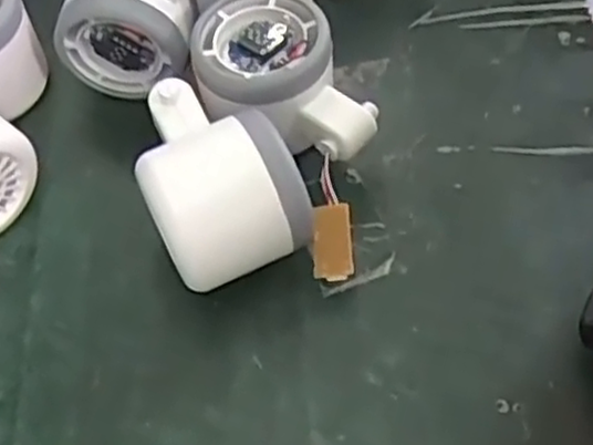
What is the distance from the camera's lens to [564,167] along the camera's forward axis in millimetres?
352

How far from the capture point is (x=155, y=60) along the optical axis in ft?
1.210

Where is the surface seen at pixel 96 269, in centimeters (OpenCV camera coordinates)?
(-8.5, 2.0, 34.3)

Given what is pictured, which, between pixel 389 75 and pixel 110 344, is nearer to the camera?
pixel 110 344

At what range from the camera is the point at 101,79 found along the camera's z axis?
37.9 centimetres

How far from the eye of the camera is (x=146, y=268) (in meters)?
0.338

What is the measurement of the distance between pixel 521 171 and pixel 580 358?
0.290 ft

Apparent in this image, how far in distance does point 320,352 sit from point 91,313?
96 millimetres

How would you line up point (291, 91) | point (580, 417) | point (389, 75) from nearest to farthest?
1. point (580, 417)
2. point (291, 91)
3. point (389, 75)

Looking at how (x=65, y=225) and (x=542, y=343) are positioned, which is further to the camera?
(x=65, y=225)

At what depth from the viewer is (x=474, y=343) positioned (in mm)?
311

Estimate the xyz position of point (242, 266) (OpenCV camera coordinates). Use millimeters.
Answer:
(-21, 17, 308)

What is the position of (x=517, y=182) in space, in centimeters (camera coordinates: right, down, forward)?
(9.6, -1.8, 34.9)

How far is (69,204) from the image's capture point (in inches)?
14.21

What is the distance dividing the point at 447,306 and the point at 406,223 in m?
0.042

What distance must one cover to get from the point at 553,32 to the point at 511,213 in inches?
4.28

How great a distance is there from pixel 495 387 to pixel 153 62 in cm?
20.8

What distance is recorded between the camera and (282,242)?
0.305m

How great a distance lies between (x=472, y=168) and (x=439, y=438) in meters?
0.123

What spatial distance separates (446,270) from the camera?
1.079 feet

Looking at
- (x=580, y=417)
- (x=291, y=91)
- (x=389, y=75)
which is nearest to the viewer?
(x=580, y=417)

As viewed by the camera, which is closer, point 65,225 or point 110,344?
point 110,344

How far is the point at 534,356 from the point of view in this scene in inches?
12.06
